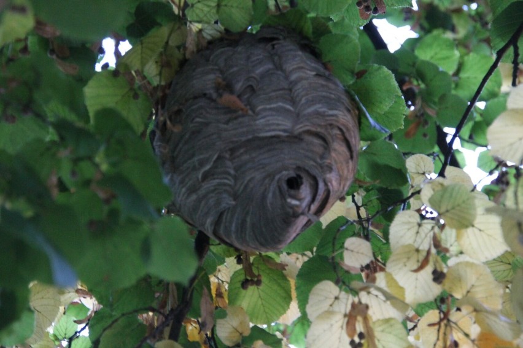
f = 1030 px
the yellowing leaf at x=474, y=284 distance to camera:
1.36 m
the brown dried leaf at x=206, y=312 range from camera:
1.42 m
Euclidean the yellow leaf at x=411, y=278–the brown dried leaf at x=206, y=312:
0.29 m
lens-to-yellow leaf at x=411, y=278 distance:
1.36 m
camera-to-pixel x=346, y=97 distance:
1.47 m
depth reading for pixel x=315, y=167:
1.36 m
